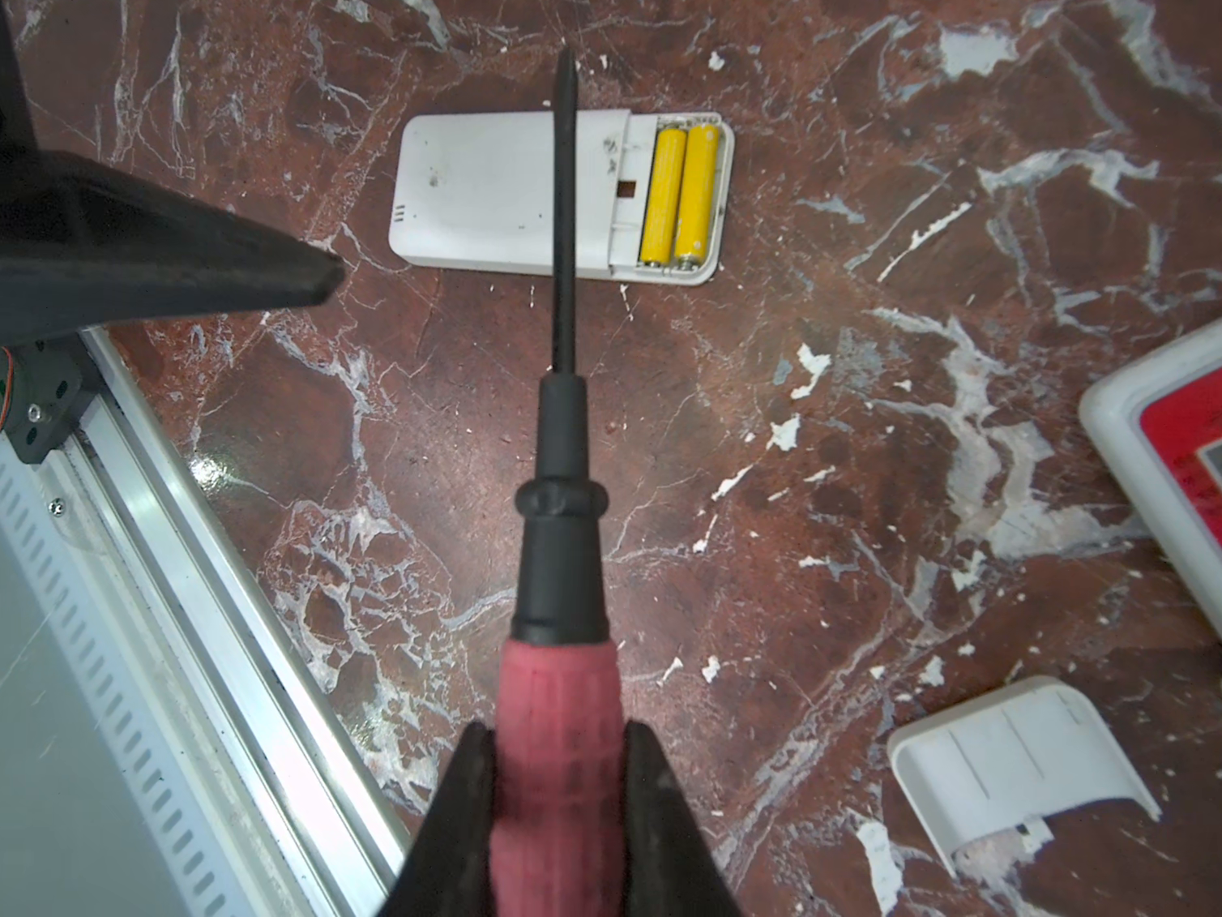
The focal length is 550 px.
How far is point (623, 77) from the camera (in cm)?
21.0
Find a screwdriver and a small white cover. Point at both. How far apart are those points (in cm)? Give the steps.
Screwdriver: at (557, 833), depth: about 7.9 cm
Small white cover: at (1016, 756), depth: about 16.4 cm
Offset across the image: about 14.3 cm
Depth offset = 16.4 - 7.9 = 8.5 cm
Distance = sqrt(offset across the image^2 + depth offset^2) = sqrt(14.3^2 + 8.5^2) = 16.6 cm
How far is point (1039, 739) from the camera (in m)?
0.16
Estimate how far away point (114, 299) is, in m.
0.09
